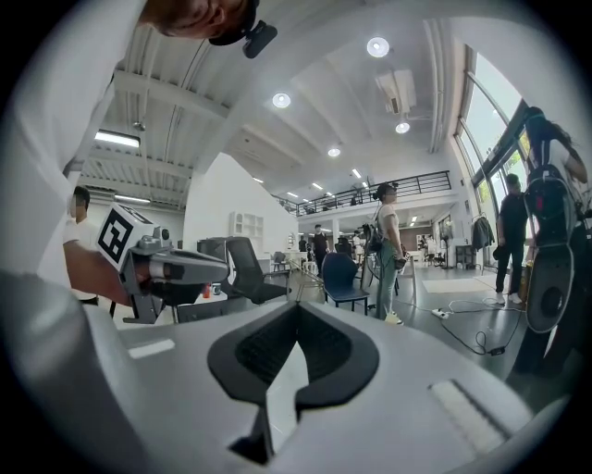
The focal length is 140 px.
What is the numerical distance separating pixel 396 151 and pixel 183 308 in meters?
7.582

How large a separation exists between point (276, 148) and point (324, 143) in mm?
2322

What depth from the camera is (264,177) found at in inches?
314.83

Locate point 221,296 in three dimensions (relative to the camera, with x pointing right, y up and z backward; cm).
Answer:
(-66.8, -54.1, -103.4)

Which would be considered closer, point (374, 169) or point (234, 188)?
point (234, 188)

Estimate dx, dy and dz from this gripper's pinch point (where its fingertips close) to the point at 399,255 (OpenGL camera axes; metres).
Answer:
(0.967, -0.159, -1.072)

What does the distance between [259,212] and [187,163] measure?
2.464 metres

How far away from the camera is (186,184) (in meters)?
2.873

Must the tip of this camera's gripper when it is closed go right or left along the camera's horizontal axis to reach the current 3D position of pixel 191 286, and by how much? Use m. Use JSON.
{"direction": "left", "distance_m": 0.145}

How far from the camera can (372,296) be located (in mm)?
2195

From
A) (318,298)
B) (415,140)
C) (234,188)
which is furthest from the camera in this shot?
(415,140)

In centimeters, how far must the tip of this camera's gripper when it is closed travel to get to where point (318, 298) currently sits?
246.4

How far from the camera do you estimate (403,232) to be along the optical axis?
6505 millimetres

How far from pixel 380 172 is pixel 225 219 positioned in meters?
6.354

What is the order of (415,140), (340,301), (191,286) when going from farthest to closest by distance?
(415,140)
(340,301)
(191,286)

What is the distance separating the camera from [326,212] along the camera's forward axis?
668.0 centimetres

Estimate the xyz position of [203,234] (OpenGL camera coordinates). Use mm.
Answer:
(-1907, -30, -2414)

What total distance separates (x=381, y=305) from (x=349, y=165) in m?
6.886

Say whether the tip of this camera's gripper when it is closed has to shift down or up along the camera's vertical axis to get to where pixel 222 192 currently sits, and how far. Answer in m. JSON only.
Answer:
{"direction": "up", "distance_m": 1.132}

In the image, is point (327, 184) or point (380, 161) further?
point (327, 184)

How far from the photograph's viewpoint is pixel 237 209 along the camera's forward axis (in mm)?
3650

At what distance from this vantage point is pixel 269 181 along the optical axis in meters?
8.450

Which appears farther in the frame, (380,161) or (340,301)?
(380,161)

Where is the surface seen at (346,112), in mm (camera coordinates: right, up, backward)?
(1761, 4601, -4181)

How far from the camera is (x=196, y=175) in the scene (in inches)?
89.46

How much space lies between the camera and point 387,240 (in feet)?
4.298

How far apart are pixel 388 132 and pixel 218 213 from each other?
7.051 meters
